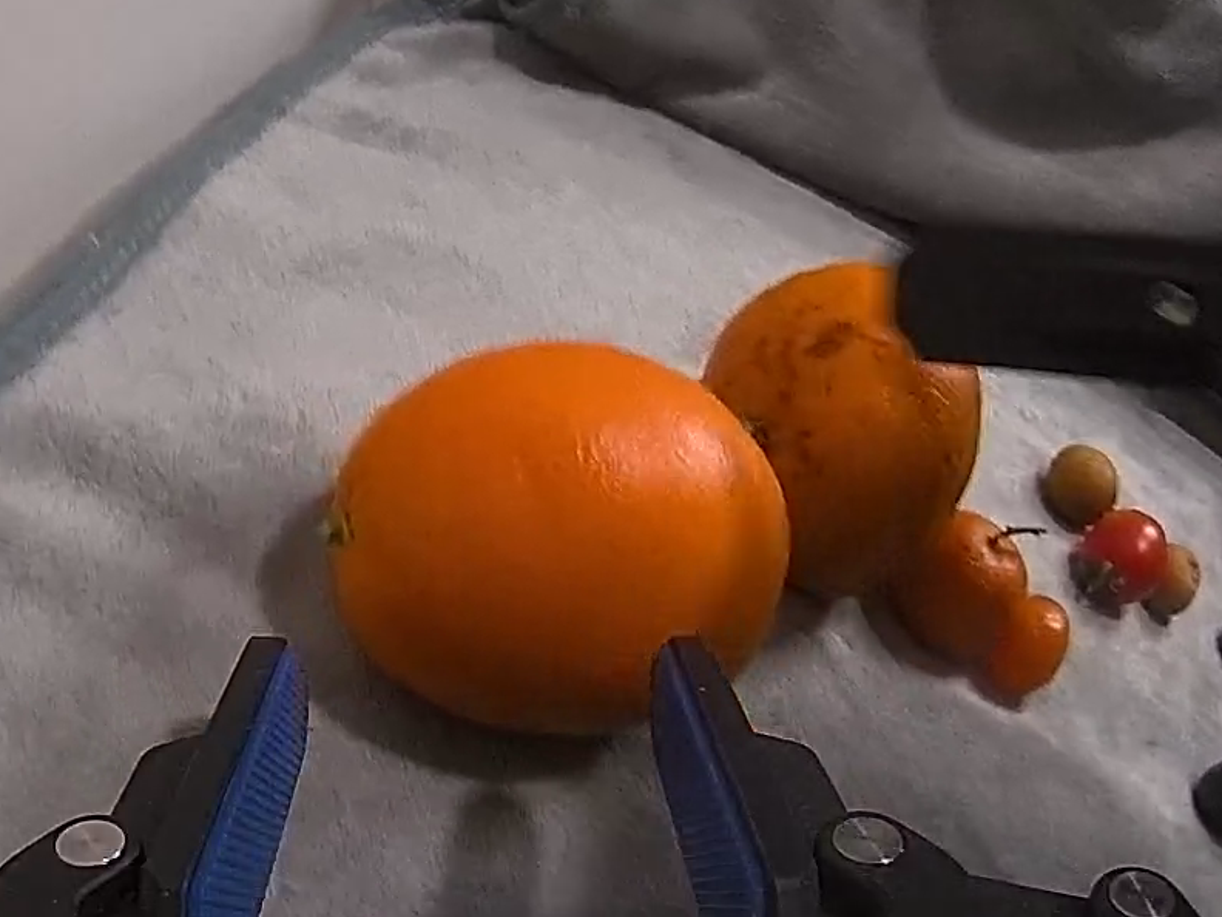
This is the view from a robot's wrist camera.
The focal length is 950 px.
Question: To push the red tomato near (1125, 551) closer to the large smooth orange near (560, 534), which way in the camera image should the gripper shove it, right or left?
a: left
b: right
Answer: a

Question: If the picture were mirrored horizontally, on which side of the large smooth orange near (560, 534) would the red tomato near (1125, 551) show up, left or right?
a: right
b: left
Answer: b

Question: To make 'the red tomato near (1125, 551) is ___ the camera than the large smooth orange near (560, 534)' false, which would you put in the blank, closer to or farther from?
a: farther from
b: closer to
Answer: b

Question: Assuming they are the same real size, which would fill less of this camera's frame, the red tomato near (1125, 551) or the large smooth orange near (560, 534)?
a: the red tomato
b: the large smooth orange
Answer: a

